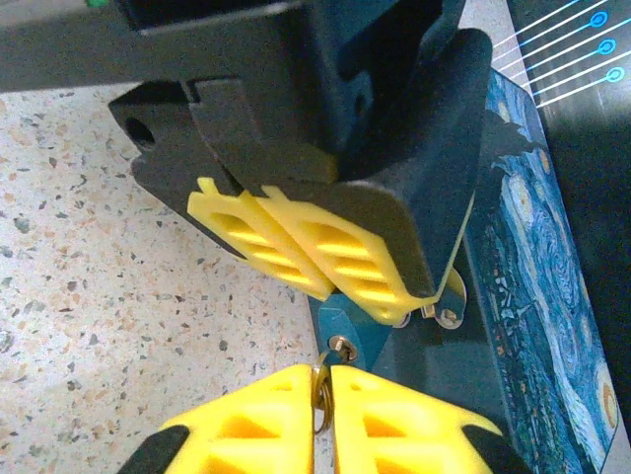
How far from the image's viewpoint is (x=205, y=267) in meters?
0.138

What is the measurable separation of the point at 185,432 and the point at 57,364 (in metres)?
0.063

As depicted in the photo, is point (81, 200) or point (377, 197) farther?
point (81, 200)

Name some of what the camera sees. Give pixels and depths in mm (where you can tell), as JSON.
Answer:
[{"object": "padlock", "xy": [347, 324], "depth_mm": 97}, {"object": "key", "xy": [318, 393]}]

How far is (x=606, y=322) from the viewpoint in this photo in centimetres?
48.9

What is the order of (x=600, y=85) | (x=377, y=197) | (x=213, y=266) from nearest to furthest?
(x=377, y=197), (x=213, y=266), (x=600, y=85)

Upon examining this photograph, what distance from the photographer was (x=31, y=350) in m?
0.100

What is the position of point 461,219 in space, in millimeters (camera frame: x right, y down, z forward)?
(30, -4, 79)

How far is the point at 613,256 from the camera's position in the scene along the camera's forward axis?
480 millimetres

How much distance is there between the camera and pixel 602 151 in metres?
0.482

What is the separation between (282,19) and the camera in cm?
3.4

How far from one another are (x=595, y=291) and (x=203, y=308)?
542mm

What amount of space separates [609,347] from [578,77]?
34.9 centimetres

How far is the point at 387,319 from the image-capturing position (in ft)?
0.320

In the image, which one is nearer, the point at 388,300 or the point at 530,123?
the point at 388,300

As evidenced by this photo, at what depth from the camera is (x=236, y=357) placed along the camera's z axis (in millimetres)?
139

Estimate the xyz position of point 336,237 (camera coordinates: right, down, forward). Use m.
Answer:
(0.003, -0.001, 0.068)

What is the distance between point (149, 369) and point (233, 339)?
31 mm
